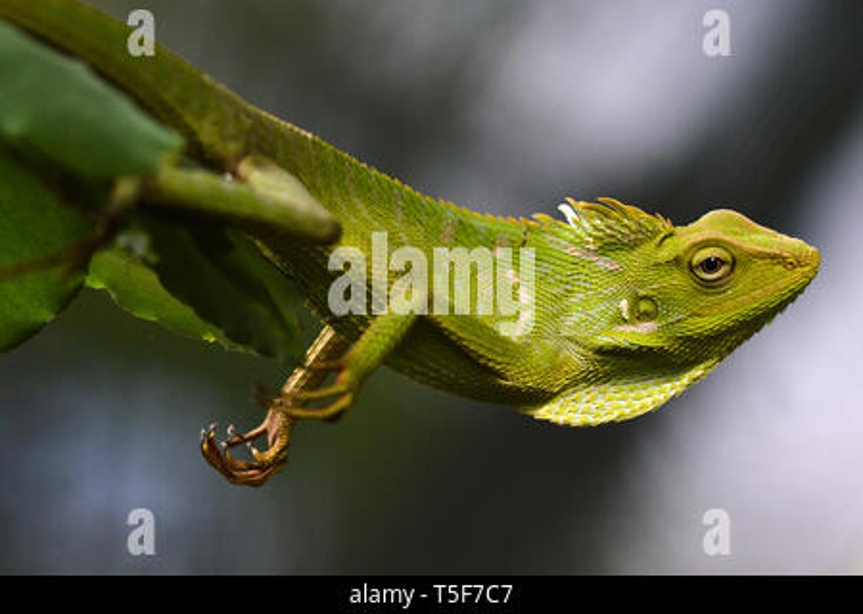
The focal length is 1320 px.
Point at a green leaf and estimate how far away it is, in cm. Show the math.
Pixel: (229, 286)
Edges: (142, 217), (302, 346)
Apparent size = √((302 − 142)² + (346 − 217)²) = 206 px
True size ≈ 3.2 cm
Distance from the camera = focal length × true size / apparent size = 1320 × 3.2 / 206 = 20.5 cm
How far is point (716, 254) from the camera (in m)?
0.252
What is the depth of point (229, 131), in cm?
21.4
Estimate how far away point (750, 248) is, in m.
0.253
